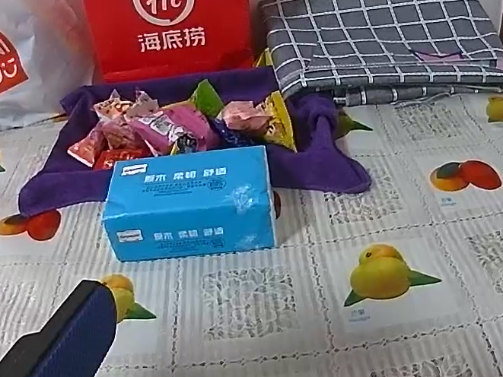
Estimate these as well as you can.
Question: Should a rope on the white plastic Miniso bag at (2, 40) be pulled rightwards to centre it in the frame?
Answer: Yes

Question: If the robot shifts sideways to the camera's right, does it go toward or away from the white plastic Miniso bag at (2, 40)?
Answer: Away from

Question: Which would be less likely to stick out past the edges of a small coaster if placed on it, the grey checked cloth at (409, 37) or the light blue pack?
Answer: The light blue pack

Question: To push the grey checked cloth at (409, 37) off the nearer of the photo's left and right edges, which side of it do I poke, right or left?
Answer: Left

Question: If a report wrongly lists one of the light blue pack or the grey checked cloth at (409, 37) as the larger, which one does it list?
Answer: The light blue pack

